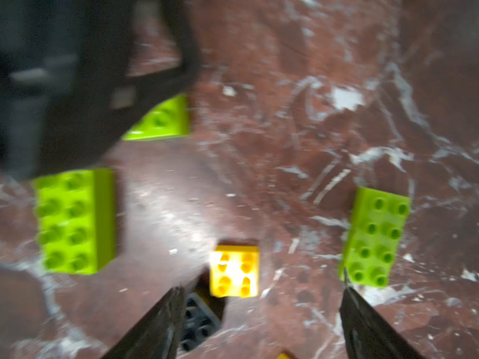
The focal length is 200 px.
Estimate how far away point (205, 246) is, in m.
0.150
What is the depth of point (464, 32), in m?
0.130
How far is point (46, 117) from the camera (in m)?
0.041
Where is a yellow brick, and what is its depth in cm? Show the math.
Pixel: (234, 271)
Edges: (209, 270), (259, 271)
Size in pixels = √((259 - 209)² + (271 - 270)²) = 50 px
Actual size ≈ 3.5 cm
Distance from the camera = focal length · actual size / size in pixels = 200 · 3.5 / 50 = 14.0 cm
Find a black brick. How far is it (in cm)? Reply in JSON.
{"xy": [199, 323], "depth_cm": 13.6}
